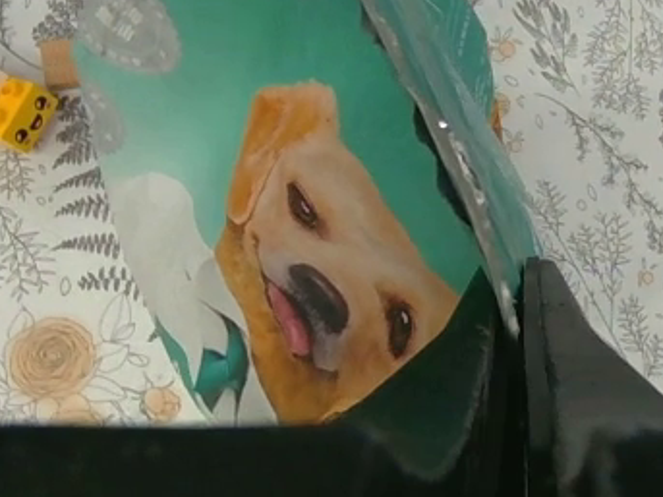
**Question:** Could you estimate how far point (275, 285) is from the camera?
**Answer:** Approximately 24.2 cm.

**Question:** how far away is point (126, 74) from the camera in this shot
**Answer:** Around 27.6 cm.

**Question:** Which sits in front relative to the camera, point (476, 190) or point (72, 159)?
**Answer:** Point (476, 190) is closer.

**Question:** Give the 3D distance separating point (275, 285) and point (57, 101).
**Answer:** That's roughly 27.0 cm.

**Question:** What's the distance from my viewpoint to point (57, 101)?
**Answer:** 46.7 cm from the camera.

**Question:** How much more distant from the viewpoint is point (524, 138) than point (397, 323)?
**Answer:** My estimate is 31.0 cm.

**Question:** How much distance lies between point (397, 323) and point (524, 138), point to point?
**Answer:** Around 33.8 cm, point to point.

